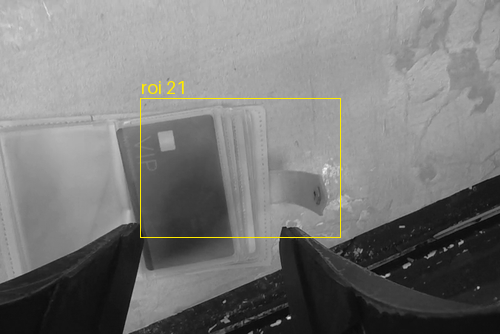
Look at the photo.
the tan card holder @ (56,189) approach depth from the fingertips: 3.7 cm
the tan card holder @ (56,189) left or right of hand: left
